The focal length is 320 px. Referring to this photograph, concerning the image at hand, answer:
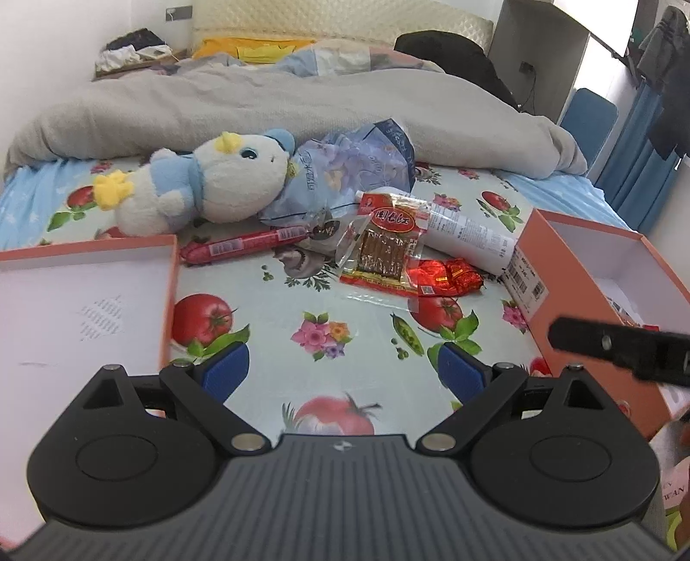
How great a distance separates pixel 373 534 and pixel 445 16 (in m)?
2.220

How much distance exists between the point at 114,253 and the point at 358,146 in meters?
0.372

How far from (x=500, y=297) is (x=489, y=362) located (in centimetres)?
11.7

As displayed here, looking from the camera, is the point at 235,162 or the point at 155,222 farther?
the point at 235,162

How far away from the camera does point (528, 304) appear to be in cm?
36.9

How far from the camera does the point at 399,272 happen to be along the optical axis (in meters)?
0.397

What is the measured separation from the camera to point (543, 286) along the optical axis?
1.125 feet

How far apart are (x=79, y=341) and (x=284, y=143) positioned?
368mm

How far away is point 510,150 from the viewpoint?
2.250ft

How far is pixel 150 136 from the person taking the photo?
480 mm

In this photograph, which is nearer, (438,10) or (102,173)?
(102,173)

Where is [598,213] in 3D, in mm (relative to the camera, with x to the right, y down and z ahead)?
(761, -170, 731)

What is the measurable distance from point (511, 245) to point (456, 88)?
2.136 feet

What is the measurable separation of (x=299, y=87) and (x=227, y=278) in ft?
1.836

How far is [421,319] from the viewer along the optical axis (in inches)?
13.78

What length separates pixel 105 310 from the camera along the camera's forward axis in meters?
0.275

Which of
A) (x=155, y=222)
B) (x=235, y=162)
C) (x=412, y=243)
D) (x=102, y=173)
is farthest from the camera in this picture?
(x=102, y=173)

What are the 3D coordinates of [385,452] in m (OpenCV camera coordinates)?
(0.008, 0.037, 0.057)

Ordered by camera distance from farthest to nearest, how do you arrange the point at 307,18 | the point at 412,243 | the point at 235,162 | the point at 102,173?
the point at 307,18
the point at 102,173
the point at 412,243
the point at 235,162

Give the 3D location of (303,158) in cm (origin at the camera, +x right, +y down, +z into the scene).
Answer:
(-5.6, -15.4, 42.3)

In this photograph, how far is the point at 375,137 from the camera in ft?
1.575

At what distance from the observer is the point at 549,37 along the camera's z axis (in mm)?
1402

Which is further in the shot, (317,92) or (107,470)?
(317,92)
